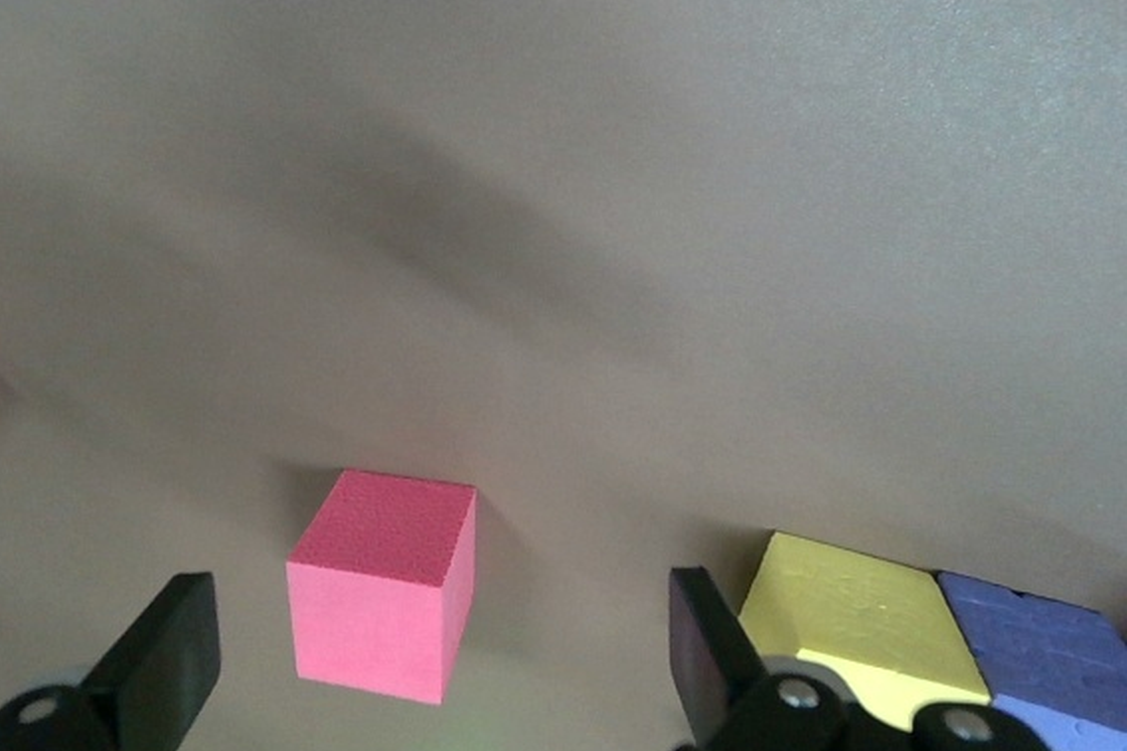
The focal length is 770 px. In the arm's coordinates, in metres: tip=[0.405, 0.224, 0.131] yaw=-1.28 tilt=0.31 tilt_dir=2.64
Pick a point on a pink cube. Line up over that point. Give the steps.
Pink cube: at (382, 561)
Where the gripper would land: (543, 345)
Offset right in the picture ≈ -0.049 m
Offset up in the picture ≈ -0.067 m
Picture right, in the arm's axes = (cos(yaw), sin(yaw)) = (cos(-1.28), sin(-1.28)) = (0.287, -0.958)
Picture up, in the arm's axes = (-sin(yaw), cos(yaw)) = (0.958, 0.287)
Move = offset right × picture right + offset up × picture up = -0.049 × (0.287, -0.958) + (-0.067) × (0.958, 0.287) = (-0.078, 0.028) m
New position = tip + move = (0.405, 0.224) + (-0.078, 0.028) = (0.327, 0.252) m
Distance to move = √((-0.078)² + 0.028²) = 0.083 m
Lined up already (within 0.02 m)? 0.083 ≥ 0.02, so no
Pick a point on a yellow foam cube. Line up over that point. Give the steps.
Yellow foam cube: at (869, 616)
Where the gripper would land: (543, 345)
Offset right in the picture ≈ 0.117 m
Offset up in the picture ≈ -0.075 m
Picture right, in the arm's axes = (cos(yaw), sin(yaw)) = (cos(-1.28), sin(-1.28)) = (0.287, -0.958)
Picture up, in the arm's axes = (-sin(yaw), cos(yaw)) = (0.958, 0.287)
Move = offset right × picture right + offset up × picture up = 0.117 × (0.287, -0.958) + (-0.075) × (0.958, 0.287) = (-0.038, -0.134) m
New position = tip + move = (0.405, 0.224) + (-0.038, -0.134) = (0.367, 0.090) m
Distance to move = √((-0.038)² + (-0.134)²) = 0.139 m
Lined up already (within 0.02 m)? 0.139 ≥ 0.02, so no
